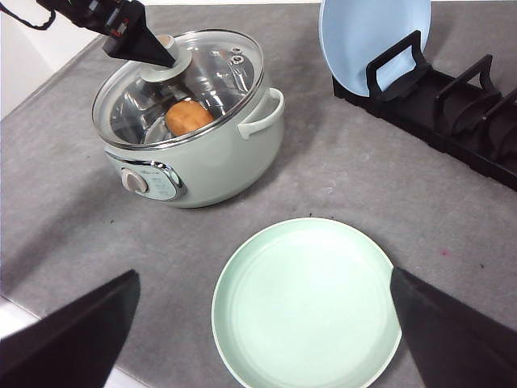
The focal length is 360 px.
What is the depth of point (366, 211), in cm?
45.9
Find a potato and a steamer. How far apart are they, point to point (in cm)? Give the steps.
Potato: at (190, 117), depth: about 49.9 cm
Steamer: at (203, 154), depth: about 42.6 cm
Gap across the image: about 6.6 cm
Depth gap = 49.9 - 42.6 = 7.3 cm
Straight-line distance = sqrt(gap across the image^2 + depth gap^2) = sqrt(6.6^2 + 7.3^2) = 9.8 cm
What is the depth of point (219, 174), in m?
0.45
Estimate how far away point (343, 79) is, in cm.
53.1
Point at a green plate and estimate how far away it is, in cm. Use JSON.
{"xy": [307, 303], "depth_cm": 39.8}
